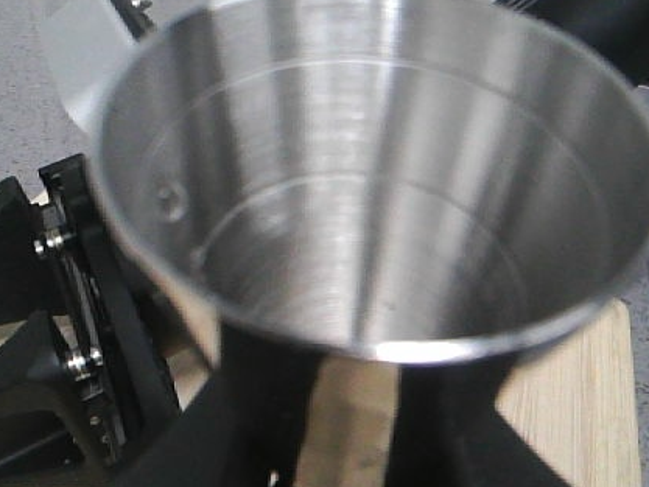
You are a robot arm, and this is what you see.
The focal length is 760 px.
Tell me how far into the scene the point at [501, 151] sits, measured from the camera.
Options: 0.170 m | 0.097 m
0.097 m
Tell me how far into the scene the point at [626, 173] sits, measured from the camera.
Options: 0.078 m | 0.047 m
0.078 m
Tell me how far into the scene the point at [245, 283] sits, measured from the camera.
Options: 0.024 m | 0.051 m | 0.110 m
0.110 m
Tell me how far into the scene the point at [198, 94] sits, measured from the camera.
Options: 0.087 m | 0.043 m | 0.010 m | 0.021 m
0.087 m
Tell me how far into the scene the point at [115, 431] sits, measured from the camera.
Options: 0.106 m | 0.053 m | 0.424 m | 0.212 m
0.212 m
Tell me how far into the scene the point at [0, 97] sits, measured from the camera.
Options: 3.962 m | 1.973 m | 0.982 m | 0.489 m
0.489 m
